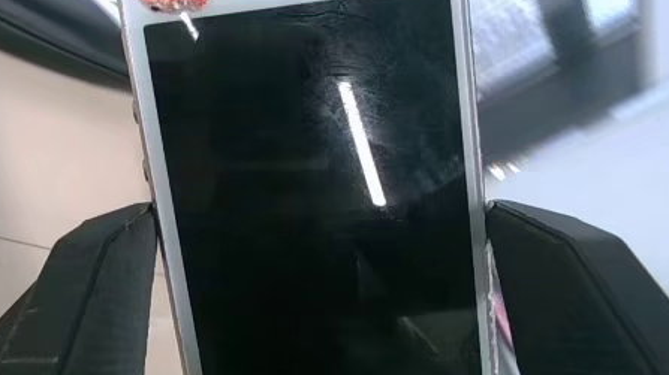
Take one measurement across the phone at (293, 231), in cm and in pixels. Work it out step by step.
Actual size ≈ 5.5 cm
Edge pixels: (161, 247), (482, 209)
Size in pixels = sqrt((482 - 161)^2 + (247 - 209)^2) = 323 px
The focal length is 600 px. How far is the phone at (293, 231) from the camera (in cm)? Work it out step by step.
Distance from the camera = focal length * actual size / size in pixels = 600 * 5.5 / 323 = 10.2 cm
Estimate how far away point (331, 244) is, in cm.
10.0
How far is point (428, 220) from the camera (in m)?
0.101
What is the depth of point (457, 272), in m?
0.102
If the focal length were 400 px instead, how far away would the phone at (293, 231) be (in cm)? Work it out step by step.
Distance from the camera = focal length * actual size / size in pixels = 400 * 5.5 / 323 = 6.8 cm
